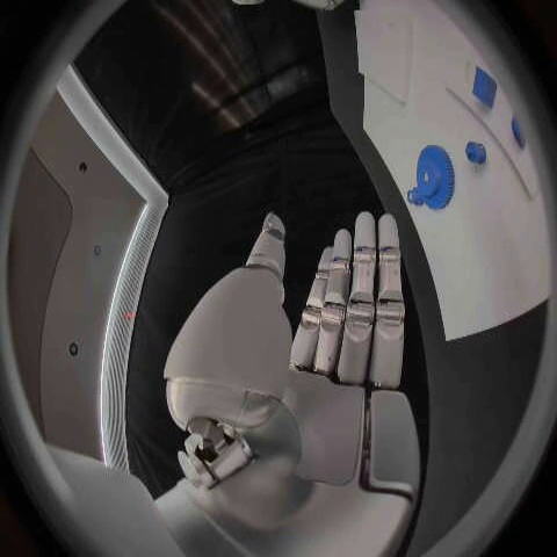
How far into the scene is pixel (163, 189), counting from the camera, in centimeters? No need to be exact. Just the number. 135
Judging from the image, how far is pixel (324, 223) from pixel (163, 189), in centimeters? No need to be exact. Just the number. 174
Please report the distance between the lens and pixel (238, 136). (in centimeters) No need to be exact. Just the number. 101
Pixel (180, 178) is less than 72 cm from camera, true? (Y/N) N
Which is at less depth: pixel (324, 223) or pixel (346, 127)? pixel (346, 127)
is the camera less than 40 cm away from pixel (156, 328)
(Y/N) N
